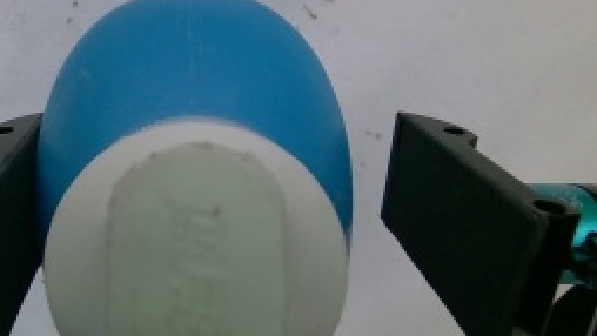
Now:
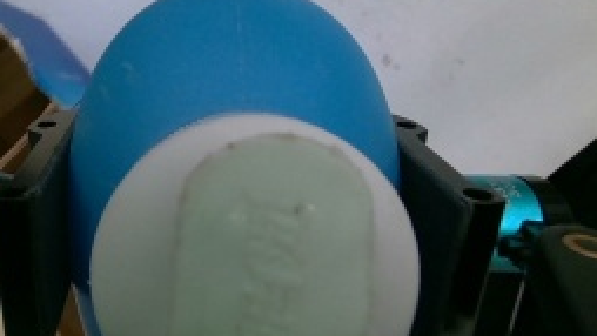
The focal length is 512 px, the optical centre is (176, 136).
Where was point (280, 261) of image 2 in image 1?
moved
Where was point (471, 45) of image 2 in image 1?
[393, 106]
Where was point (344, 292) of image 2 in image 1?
moved
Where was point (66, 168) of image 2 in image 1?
on the gripper
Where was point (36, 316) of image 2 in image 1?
on the gripper
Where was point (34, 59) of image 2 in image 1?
out of view
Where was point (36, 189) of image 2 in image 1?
on the gripper
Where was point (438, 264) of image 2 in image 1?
on the gripper
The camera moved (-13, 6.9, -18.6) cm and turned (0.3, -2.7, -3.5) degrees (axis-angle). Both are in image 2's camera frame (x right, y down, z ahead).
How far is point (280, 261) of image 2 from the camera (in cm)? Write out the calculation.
Match in image 1: it moved, so can't triangulate
Estimated depth ≈ 5.9 cm
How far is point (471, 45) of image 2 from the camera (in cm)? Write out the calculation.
Match in image 1: (393, 106)
Lens distortion: small
Corrected for the turn = (393, 106) rotated by (-0.3, 2.7, 3.5) degrees = (423, 122)
Parallax in y = 122 - 45 = 77 px
Pixels from centre = 122 - 136 = -14 px
Depth = (focal length · move down - pixels from centre · move ahead) / parallax = (512 · 6.9 - (-14) · (-18.6)) / 77 = (3532.8 - 260.4) / 77 = 3272.4 / 77 = 42.5 cm
